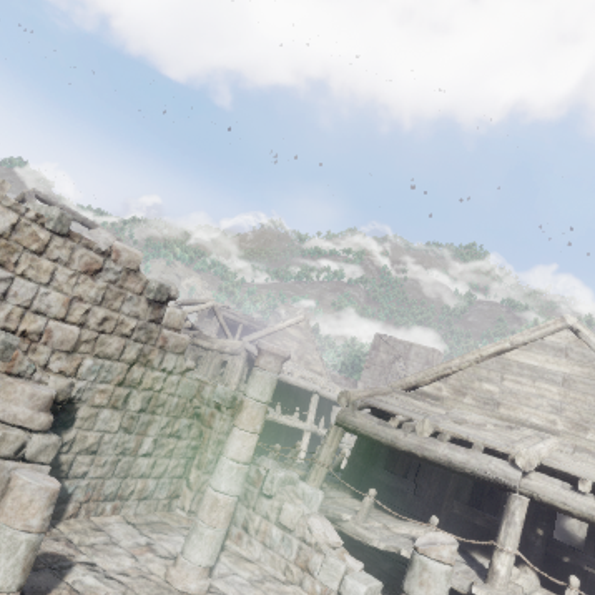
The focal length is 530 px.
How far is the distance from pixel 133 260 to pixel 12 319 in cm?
223

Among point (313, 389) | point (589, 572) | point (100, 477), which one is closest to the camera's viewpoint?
point (100, 477)

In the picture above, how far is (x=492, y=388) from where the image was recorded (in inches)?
564

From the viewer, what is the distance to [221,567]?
389 inches

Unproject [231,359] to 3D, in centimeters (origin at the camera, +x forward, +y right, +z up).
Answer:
(2976, -364, -343)

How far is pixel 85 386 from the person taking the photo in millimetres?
9187

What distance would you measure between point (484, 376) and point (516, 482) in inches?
158

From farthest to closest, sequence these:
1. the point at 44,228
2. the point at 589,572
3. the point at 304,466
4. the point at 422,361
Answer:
the point at 422,361
the point at 304,466
the point at 589,572
the point at 44,228

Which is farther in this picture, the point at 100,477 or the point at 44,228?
the point at 100,477

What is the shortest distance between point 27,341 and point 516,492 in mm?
9531

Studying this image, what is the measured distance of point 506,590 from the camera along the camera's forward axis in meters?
10.4

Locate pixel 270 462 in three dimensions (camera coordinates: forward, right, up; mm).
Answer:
(11611, -586, -3526)

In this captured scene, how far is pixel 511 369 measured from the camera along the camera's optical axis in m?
14.2

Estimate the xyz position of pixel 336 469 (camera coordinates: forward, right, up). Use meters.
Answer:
(18.82, 1.36, -5.94)

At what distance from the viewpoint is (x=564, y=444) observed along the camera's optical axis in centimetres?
1266

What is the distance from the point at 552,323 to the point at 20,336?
12.2 m

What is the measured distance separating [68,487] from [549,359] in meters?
11.4

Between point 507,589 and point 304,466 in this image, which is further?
point 304,466

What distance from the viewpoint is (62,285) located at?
8510 millimetres

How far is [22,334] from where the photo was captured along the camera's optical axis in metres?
8.13

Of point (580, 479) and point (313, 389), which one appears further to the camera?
point (313, 389)

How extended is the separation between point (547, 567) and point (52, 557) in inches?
406

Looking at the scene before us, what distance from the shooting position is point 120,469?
10225 millimetres
